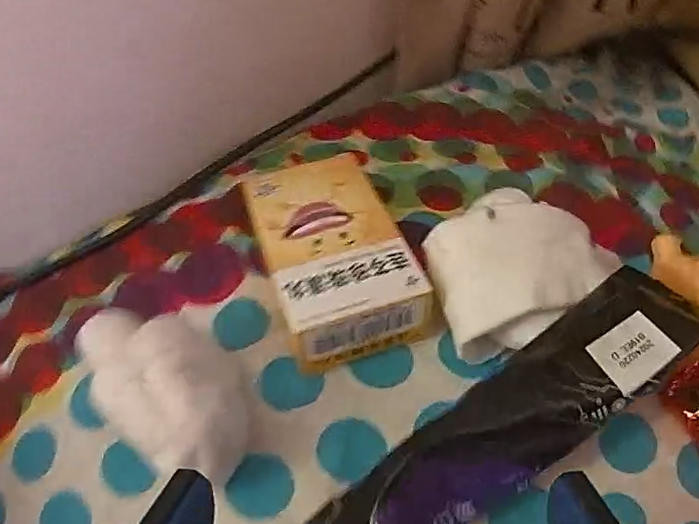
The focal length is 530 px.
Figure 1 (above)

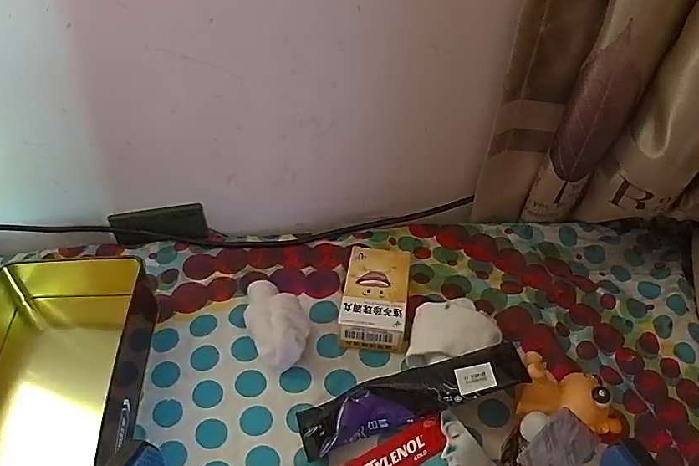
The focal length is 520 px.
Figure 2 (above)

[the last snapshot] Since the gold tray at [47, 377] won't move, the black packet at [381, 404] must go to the left in the image to meet it.
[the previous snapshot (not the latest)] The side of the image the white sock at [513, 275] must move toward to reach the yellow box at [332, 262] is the left.
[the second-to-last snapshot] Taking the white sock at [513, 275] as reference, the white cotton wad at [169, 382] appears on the left side in the photo.
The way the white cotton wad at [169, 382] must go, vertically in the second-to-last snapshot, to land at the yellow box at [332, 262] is up.
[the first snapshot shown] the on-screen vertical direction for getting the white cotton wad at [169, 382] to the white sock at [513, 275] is up
